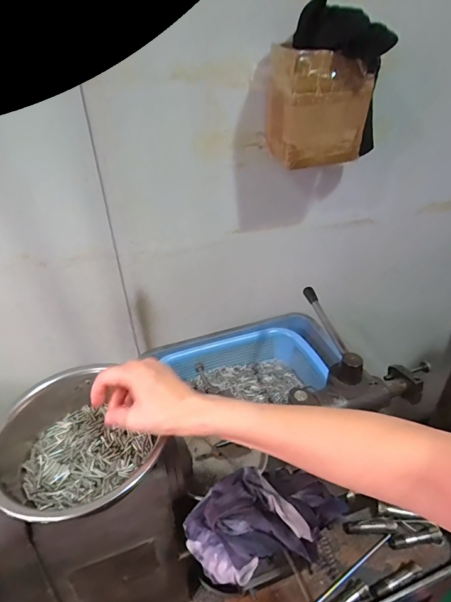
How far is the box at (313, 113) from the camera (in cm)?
63.3
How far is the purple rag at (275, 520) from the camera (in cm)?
42.2
